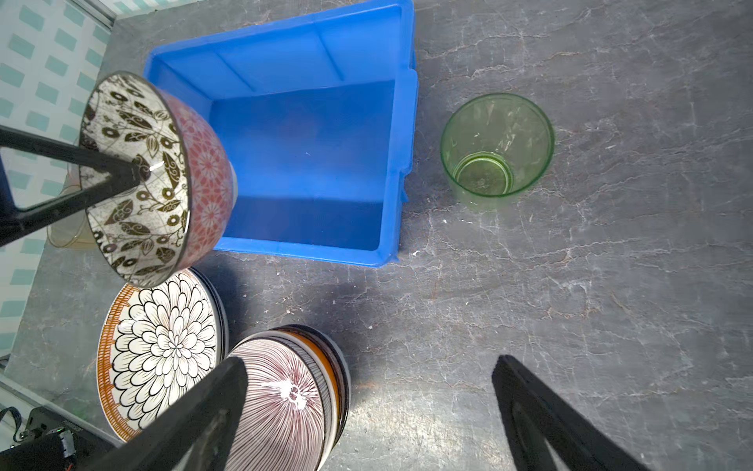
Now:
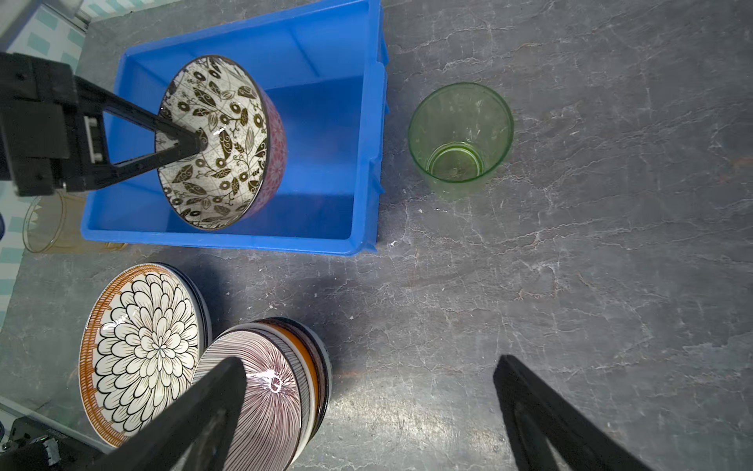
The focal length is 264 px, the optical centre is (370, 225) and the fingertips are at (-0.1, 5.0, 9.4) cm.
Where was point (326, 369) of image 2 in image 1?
[346, 380]
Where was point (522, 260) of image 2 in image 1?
[552, 278]
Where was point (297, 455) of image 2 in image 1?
[320, 466]
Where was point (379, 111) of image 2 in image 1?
[411, 119]
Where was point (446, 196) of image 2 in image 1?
[472, 207]
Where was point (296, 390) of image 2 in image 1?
[317, 401]
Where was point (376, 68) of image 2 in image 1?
[408, 75]
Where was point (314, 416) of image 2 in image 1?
[335, 428]
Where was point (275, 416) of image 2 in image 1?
[293, 426]
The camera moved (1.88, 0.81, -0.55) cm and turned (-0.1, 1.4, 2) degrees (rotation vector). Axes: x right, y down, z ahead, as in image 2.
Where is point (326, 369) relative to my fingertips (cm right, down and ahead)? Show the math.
Same point in image 1: (346, 380)
Lens distortion: small
Corrected for the turn = (346, 380) rotated by (0.1, -1.4, -2) degrees = (345, 381)
Shift in x = 345 − 326 = 19 px
Pixels from centre = 345 − 370 = -25 px
Depth = (focal length × move right − pixels from centre × move ahead) / shift = (264 × 1.88 − (-25) × (-0.55)) / 19 = (496.32 − 13.75) / 19 = 482.57 / 19 = 25.4 cm
Right of the camera ≈ -4.2 cm
Down from the camera ≈ 13.0 cm
Offset = (right, down, depth) − fingertips = (-4.2, 13.0, 25.4) − (-0.1, 5.0, 9.4) = (-4.1, 8.0, 16.0) cm
Between the fingers? no
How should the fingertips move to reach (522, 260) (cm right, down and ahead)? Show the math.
Same point in image 1: (552, 278)
Lens distortion: small
Corrected for the turn = (552, 278) rotated by (0.1, -1.4, -2) degrees = (544, 270)
Shift in x = 544 − 522 = 22 px
Pixels from centre = 544 − 370 = 174 px
Depth = (focal length × move right − pixels from centre × move ahead) / shift = (264 × 1.88 − 174 × (-0.55)) / 22 = (496.32 − (-95.7)) / 22 = 592.02 / 22 = 26.9 cm
Right of the camera ≈ 15.6 cm
Down from the camera ≈ 3.4 cm
Offset = (right, down, depth) − fingertips = (15.6, 3.4, 26.9) − (-0.1, 5.0, 9.4) = (15.7, -1.6, 17.5) cm
Between the fingers? no
